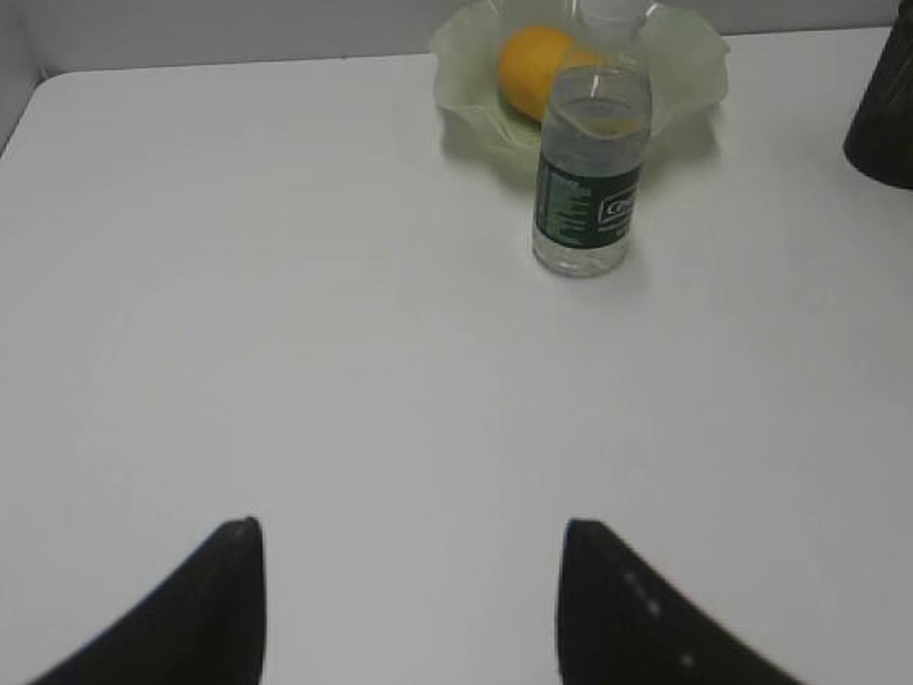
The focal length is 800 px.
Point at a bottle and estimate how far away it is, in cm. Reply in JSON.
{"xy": [599, 106], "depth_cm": 42.3}
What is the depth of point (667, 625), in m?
0.087
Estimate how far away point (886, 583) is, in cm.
35.9
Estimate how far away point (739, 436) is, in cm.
41.5
